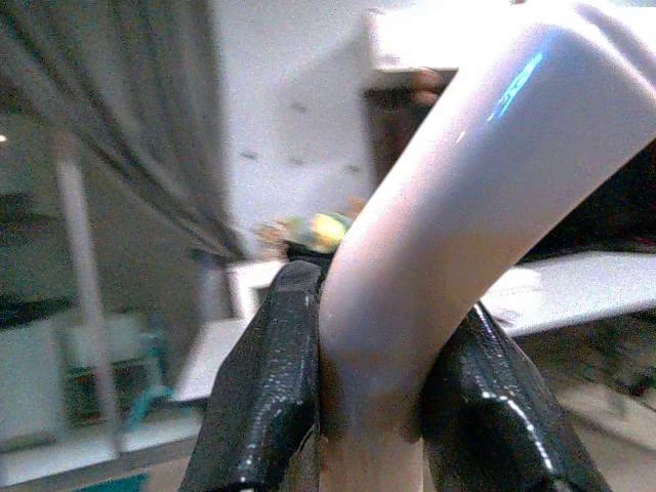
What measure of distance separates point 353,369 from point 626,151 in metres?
0.05

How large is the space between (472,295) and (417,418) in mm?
26

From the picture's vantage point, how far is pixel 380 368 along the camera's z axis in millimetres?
66

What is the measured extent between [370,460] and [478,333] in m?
0.03

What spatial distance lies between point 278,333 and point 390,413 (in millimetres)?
25

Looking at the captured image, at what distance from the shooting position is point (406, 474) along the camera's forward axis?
0.08 m

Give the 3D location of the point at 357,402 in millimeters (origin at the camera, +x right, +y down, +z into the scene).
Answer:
(5, 27, 70)

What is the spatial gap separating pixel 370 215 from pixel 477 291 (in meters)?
0.02

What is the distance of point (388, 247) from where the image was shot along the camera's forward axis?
61mm

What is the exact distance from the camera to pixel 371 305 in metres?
0.06

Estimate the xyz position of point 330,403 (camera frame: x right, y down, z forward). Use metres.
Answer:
(0.001, 0.027, 0.071)

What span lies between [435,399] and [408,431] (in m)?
0.01

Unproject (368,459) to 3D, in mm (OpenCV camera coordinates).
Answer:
(8, 40, 77)

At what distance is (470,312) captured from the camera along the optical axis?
69mm

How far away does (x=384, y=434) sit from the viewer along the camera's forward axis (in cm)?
7.4

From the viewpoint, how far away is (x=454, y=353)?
0.204ft

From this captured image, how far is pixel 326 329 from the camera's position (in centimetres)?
6.7

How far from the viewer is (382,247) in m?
0.06
